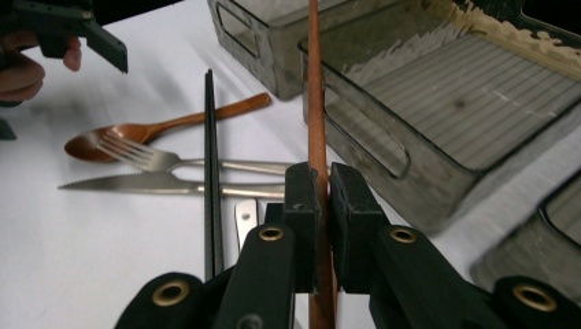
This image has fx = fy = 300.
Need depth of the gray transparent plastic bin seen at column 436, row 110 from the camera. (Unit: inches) 10.7 in.
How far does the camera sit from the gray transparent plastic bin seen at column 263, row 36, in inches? 9.8 in.
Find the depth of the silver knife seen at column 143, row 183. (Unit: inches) 9.6 in.
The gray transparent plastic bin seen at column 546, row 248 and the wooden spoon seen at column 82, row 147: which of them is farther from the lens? The wooden spoon.
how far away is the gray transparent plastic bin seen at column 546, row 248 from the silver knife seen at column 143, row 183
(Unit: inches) 10.2 in.
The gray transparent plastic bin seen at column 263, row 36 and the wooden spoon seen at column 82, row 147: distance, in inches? 7.2 in.
